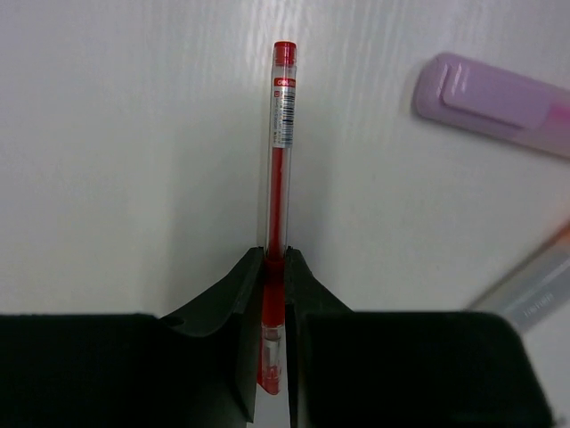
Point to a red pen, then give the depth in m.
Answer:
[279,134], 0.133 m

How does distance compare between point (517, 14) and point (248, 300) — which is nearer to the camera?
point (248, 300)

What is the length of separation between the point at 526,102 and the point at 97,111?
159 millimetres

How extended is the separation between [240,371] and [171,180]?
0.272 feet

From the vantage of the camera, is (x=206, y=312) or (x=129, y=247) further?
(x=129, y=247)

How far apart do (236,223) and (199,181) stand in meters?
0.023

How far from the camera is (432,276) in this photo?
15.7 cm

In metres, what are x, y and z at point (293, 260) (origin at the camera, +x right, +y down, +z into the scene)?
(0.002, 0.017, 0.127)

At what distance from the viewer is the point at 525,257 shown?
15.7 centimetres

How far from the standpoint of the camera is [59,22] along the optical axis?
0.122m

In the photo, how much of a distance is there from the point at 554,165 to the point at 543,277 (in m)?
0.048

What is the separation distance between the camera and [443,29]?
0.428ft

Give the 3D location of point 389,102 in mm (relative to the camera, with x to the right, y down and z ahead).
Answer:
(40, -44, 136)

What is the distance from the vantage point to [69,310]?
15.0 centimetres

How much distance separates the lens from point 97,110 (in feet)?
0.426

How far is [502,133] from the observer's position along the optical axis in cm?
13.5

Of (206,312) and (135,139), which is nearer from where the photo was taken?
(206,312)

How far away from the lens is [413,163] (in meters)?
0.143
